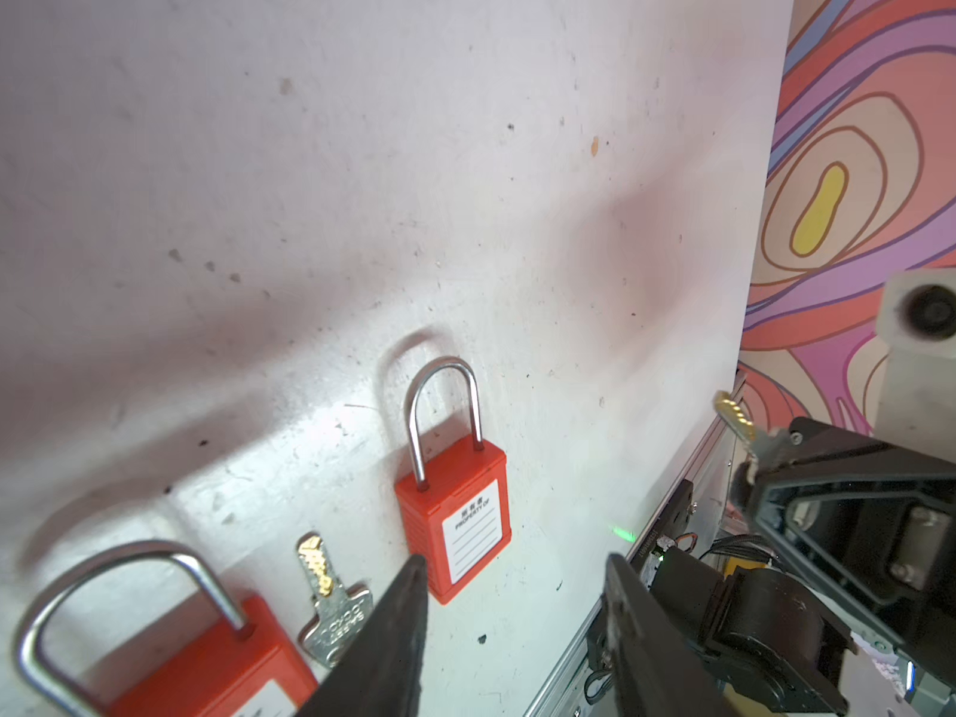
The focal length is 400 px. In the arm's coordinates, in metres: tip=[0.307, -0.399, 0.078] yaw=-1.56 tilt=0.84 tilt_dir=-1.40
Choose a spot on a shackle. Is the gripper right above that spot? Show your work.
Shackle: at (52, 683)
Where the gripper would land: (367, 467)
Offset right in the image ≈ -0.073 m
Offset up in the image ≈ -0.004 m
Image right, in the arm's axes = (cos(yaw), sin(yaw)) = (cos(-1.56), sin(-1.56)) = (0.011, -1.000)
Image up, in the arm's axes = (-sin(yaw), cos(yaw)) = (1.000, 0.011)
Move = offset right × image right + offset up × image up = -0.073 × (0.011, -1.000) + (-0.004) × (1.000, 0.011) = (-0.005, 0.073) m
Target = tip + move = (0.307, -0.399) + (-0.005, 0.073) = (0.302, -0.326) m
Distance to move = √((-0.005)² + 0.073²) = 0.073 m
Lined up (within 0.02 m)? 0.073 ≥ 0.02, so no
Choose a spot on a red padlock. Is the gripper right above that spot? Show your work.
Red padlock: at (454, 509)
Where the gripper would land: (367, 467)
Offset right in the image ≈ 0.020 m
Offset up in the image ≈ -0.018 m
Image right, in the arm's axes = (cos(yaw), sin(yaw)) = (cos(-1.56), sin(-1.56)) = (0.011, -1.000)
Image up, in the arm's axes = (-sin(yaw), cos(yaw)) = (1.000, 0.011)
Move = offset right × image right + offset up × image up = 0.020 × (0.011, -1.000) + (-0.018) × (1.000, 0.011) = (-0.018, -0.020) m
Target = tip + move = (0.307, -0.399) + (-0.018, -0.020) = (0.289, -0.419) m
Distance to move = √((-0.018)² + (-0.020)²) = 0.027 m
Lined up (within 0.02 m)? 0.027 ≥ 0.02, so no
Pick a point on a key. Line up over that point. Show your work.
Key: at (342, 606)
Where the gripper would land: (367, 467)
Offset right in the image ≈ -0.015 m
Offset up in the image ≈ -0.045 m
Image right, in the arm's axes = (cos(yaw), sin(yaw)) = (cos(-1.56), sin(-1.56)) = (0.011, -1.000)
Image up, in the arm's axes = (-sin(yaw), cos(yaw)) = (1.000, 0.011)
Move = offset right × image right + offset up × image up = -0.015 × (0.011, -1.000) + (-0.045) × (1.000, 0.011) = (-0.045, 0.015) m
Target = tip + move = (0.307, -0.399) + (-0.045, 0.015) = (0.262, -0.384) m
Distance to move = √((-0.045)² + 0.015²) = 0.047 m
Lined up before the move (within 0.02 m)? 0.047 ≥ 0.02, so no
